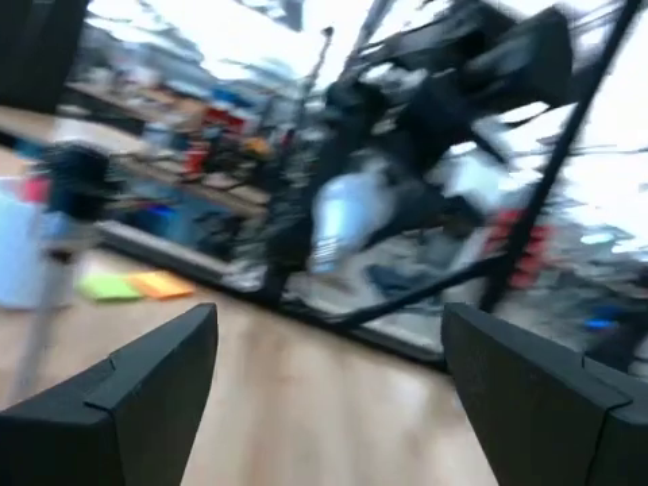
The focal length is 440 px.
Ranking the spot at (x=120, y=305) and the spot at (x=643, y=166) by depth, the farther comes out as the spot at (x=643, y=166).
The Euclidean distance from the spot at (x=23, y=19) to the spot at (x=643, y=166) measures 4267 millimeters.
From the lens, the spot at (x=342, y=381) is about 615 millimeters away.
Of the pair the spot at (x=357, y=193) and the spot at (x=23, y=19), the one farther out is the spot at (x=23, y=19).
